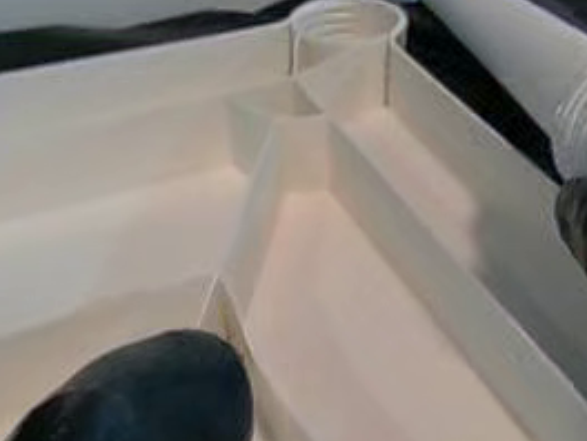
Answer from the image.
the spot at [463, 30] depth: 43.9 cm
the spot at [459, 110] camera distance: 34.9 cm
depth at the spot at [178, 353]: 9.1 cm
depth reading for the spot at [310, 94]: 38.4 cm
